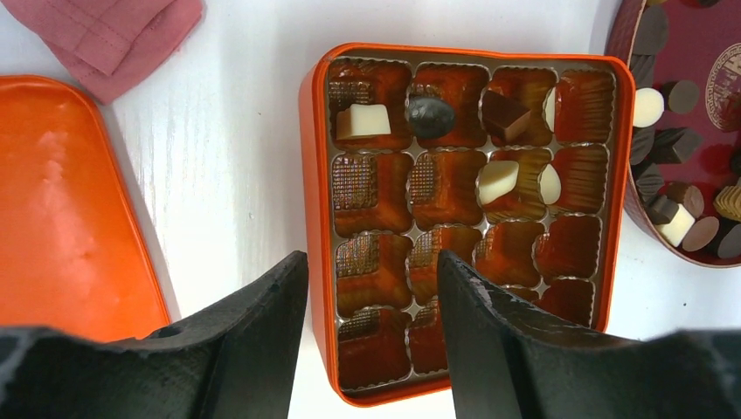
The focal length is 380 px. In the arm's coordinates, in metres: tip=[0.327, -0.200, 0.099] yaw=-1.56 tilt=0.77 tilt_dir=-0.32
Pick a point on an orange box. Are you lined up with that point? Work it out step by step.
Orange box: at (361, 176)
Spot straight below the gripper: (347, 235)
Offset right in the image ≈ 0.018 m
Offset up in the image ≈ 0.027 m
Image right, in the arm's axes = (cos(yaw), sin(yaw)) = (cos(-1.56), sin(-1.56)) = (0.011, -1.000)
Image up, in the arm's axes = (-sin(yaw), cos(yaw)) = (1.000, 0.011)
Move = offset right · image right + offset up · image up = 0.018 · (0.011, -1.000) + 0.027 · (1.000, 0.011) = (0.027, -0.018) m
Target = tip + move = (0.327, -0.200) + (0.027, -0.018) = (0.354, -0.218) m
Distance to move = √(0.027² + (-0.018)²) = 0.032 m
Lined up (within 0.02 m)? 0.032 ≥ 0.02, so no
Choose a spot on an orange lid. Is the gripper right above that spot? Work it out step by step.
Orange lid: at (78, 281)
Spot straight below the gripper: (347, 235)
Offset right in the image ≈ -0.133 m
Offset up in the image ≈ -0.024 m
Image right, in the arm's axes = (cos(yaw), sin(yaw)) = (cos(-1.56), sin(-1.56)) = (0.011, -1.000)
Image up, in the arm's axes = (-sin(yaw), cos(yaw)) = (1.000, 0.011)
Move = offset right · image right + offset up · image up = -0.133 · (0.011, -1.000) + (-0.024) · (1.000, 0.011) = (-0.025, 0.133) m
Target = tip + move = (0.327, -0.200) + (-0.025, 0.133) = (0.302, -0.067) m
Distance to move = √((-0.025)² + 0.133²) = 0.135 m
Lined up (within 0.02 m)? 0.135 ≥ 0.02, so no
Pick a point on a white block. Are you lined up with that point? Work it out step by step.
White block: at (363, 120)
Spot straight below the gripper: (347, 235)
Offset right in the image ≈ 0.012 m
Offset up in the image ≈ 0.057 m
Image right, in the arm's axes = (cos(yaw), sin(yaw)) = (cos(-1.56), sin(-1.56)) = (0.011, -1.000)
Image up, in the arm's axes = (-sin(yaw), cos(yaw)) = (1.000, 0.011)
Move = offset right · image right + offset up · image up = 0.012 · (0.011, -1.000) + 0.057 · (1.000, 0.011) = (0.057, -0.011) m
Target = tip + move = (0.327, -0.200) + (0.057, -0.011) = (0.384, -0.211) m
Distance to move = √(0.057² + (-0.011)²) = 0.058 m
Lined up (within 0.02 m)? 0.058 ≥ 0.02, so no
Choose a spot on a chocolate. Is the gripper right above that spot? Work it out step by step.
Chocolate: at (677, 141)
Spot straight below the gripper: (347, 235)
Offset right in the image ≈ 0.255 m
Offset up in the image ≈ 0.047 m
Image right, in the arm's axes = (cos(yaw), sin(yaw)) = (cos(-1.56), sin(-1.56)) = (0.011, -1.000)
Image up, in the arm's axes = (-sin(yaw), cos(yaw)) = (1.000, 0.011)
Move = offset right · image right + offset up · image up = 0.255 · (0.011, -1.000) + 0.047 · (1.000, 0.011) = (0.050, -0.254) m
Target = tip + move = (0.327, -0.200) + (0.050, -0.254) = (0.377, -0.454) m
Distance to move = √(0.050² + (-0.254)²) = 0.259 m
Lined up (within 0.02 m)? 0.259 ≥ 0.02, so no
